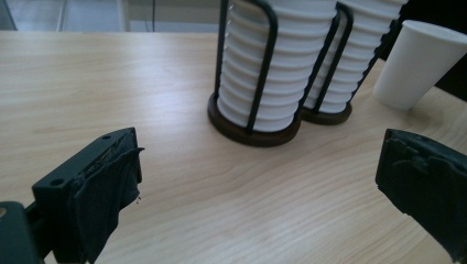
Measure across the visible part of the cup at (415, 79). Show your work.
Real size ≈ 12.8 cm
Endpoints: (403, 109), (439, 26)
Apparent size = √((439 - 403)² + (109 - 26)²) = 90 px
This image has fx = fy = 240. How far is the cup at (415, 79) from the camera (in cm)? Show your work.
Depth = focal length · real size / apparent size = 240 · 12.8 / 90 = 34.1 cm
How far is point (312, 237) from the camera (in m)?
0.176
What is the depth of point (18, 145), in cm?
19.5
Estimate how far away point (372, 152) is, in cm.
26.9
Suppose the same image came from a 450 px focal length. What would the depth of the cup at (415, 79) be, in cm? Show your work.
Depth = focal length · real size / apparent size = 450 · 12.8 / 90 = 64.0 cm
